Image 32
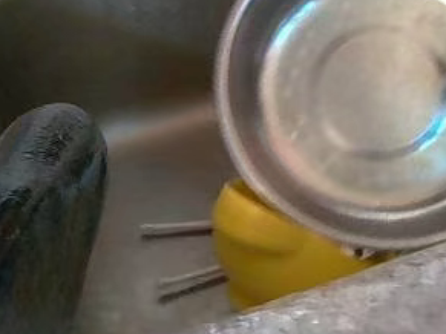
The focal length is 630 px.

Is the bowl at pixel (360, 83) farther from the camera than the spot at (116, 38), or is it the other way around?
the spot at (116, 38)
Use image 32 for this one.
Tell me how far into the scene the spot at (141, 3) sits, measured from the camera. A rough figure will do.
~0.43 metres
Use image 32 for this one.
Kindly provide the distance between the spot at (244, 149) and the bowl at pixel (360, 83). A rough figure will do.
~0.07 metres
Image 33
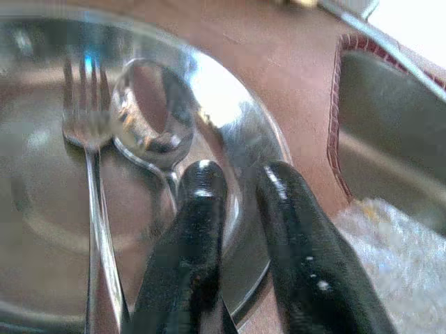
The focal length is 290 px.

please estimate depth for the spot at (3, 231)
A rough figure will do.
~0.11 metres
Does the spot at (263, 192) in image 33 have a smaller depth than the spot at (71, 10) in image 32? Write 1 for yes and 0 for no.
1
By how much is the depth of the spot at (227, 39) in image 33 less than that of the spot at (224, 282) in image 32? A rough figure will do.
0.13 metres
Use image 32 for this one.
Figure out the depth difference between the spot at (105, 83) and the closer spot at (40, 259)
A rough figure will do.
~0.37 metres
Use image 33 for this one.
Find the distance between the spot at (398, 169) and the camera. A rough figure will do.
~0.48 metres
